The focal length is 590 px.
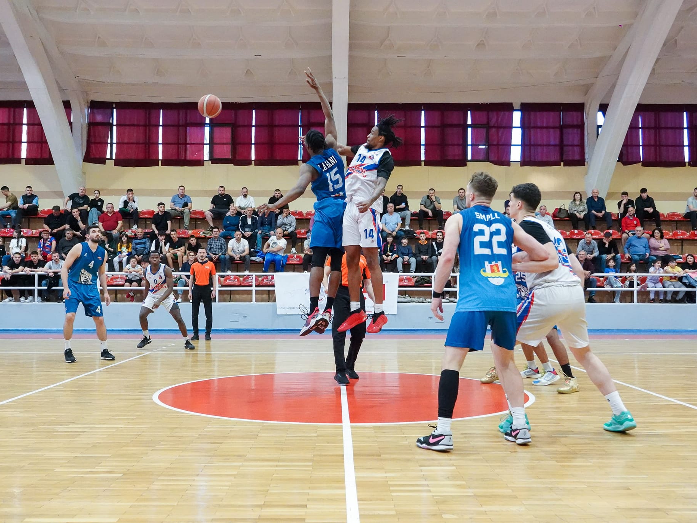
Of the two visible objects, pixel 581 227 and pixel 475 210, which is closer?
pixel 475 210

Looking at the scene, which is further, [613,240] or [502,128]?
[502,128]

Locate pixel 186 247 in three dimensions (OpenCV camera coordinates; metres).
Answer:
(-4.84, -0.41, 17.65)

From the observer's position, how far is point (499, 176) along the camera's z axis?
73.7 feet

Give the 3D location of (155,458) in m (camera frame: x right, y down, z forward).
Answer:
(-1.25, 1.27, 3.82)

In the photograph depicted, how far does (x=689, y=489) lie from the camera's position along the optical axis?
10.7ft

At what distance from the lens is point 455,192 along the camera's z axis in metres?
22.3

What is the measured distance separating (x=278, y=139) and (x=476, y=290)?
63.9ft

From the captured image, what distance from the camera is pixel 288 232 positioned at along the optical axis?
59.9ft

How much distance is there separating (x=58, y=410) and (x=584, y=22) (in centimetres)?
1850

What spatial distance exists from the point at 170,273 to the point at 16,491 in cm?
876

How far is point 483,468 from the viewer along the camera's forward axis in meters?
3.67

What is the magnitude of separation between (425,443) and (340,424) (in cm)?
102

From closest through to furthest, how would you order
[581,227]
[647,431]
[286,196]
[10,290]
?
[647,431], [286,196], [10,290], [581,227]

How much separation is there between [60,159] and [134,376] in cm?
1542

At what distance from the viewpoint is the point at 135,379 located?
7391mm

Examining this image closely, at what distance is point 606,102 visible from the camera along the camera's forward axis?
2266cm

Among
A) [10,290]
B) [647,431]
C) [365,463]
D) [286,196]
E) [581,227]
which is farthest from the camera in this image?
[581,227]

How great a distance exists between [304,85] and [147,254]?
9010 millimetres

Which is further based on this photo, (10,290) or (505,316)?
(10,290)

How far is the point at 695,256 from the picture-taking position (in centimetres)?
1850

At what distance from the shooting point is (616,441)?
441 cm

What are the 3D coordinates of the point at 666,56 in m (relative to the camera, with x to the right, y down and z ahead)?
(11.00, -7.08, 20.65)
